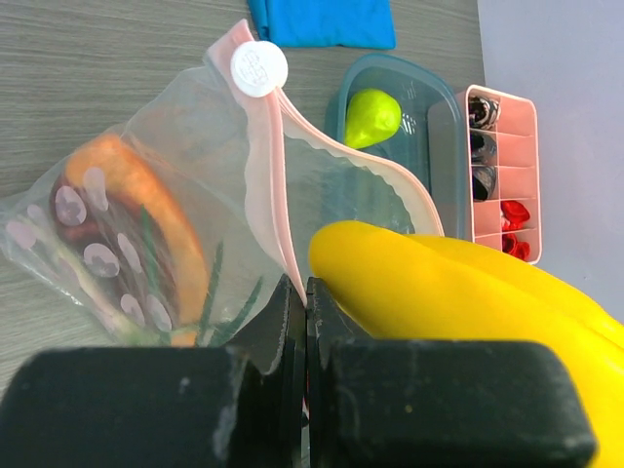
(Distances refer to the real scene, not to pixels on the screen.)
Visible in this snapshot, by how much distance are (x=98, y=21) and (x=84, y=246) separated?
0.713 feet

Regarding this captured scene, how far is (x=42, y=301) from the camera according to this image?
33.9 cm

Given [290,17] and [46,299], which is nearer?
[46,299]

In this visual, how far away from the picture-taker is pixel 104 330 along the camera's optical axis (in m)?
0.369

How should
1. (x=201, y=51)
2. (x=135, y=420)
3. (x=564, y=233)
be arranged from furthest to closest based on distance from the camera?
(x=564, y=233) > (x=201, y=51) > (x=135, y=420)

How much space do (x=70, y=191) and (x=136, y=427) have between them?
37.1 centimetres

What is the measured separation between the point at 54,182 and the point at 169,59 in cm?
17.4

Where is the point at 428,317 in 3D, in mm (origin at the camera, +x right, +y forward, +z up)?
(33, 108, -23)

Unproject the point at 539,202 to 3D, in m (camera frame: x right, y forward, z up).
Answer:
(0.434, 0.727, 0.065)

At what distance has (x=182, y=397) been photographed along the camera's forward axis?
0.103ft

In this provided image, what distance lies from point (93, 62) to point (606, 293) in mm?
887

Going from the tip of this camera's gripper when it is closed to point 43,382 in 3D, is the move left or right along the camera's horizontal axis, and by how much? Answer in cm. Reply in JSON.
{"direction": "left", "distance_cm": 2.0}

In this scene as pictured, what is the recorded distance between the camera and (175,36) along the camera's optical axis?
1.342 feet

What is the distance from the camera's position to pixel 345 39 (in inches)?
20.78

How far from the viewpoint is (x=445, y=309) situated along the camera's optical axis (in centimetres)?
10.6

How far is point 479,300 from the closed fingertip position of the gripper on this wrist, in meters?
0.067

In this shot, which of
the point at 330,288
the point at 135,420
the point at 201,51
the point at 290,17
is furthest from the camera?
the point at 290,17

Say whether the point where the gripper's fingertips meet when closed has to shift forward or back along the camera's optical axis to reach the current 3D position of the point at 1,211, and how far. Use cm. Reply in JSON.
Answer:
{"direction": "forward", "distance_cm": 17.2}

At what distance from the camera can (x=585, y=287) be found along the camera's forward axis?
74.0cm

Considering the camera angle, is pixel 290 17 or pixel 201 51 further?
pixel 290 17

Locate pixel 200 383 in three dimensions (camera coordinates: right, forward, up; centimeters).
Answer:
(-1.0, 3.2, -1.2)

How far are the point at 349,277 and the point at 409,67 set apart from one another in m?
0.470

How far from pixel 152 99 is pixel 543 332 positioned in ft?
1.337

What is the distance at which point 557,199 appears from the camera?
74.9 cm

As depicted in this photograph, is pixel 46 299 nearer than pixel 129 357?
No

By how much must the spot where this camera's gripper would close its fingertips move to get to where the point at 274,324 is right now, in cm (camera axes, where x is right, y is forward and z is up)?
(-0.6, -5.5, -0.3)

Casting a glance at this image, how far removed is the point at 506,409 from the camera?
0.102 ft
